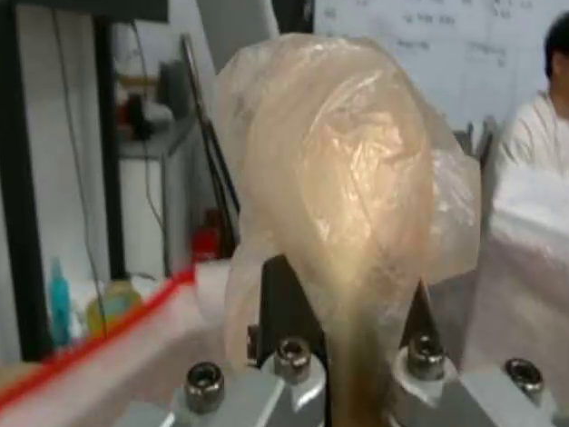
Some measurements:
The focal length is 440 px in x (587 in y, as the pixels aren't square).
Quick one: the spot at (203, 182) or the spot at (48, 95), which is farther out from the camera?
the spot at (203, 182)

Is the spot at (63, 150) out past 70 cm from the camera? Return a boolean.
true

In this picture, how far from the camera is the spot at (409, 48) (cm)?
about 267.5 cm

